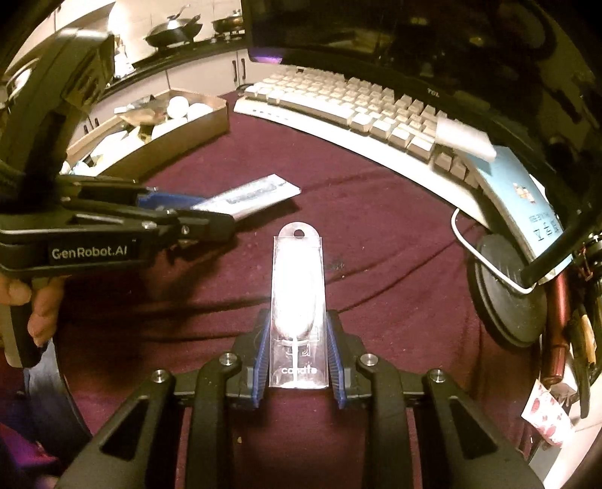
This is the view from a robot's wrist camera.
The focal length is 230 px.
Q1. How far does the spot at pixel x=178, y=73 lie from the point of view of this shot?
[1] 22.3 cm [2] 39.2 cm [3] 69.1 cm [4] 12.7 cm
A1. [3]

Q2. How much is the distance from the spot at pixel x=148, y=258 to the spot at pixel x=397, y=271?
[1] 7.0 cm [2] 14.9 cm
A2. [2]

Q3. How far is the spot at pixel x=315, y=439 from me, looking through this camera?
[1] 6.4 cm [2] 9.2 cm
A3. [2]

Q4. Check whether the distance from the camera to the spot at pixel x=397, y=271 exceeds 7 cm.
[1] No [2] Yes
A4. [2]

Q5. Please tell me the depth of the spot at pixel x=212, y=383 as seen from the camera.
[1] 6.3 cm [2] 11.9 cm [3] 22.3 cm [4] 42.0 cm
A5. [1]

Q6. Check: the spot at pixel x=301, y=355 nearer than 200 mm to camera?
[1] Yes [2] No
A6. [1]

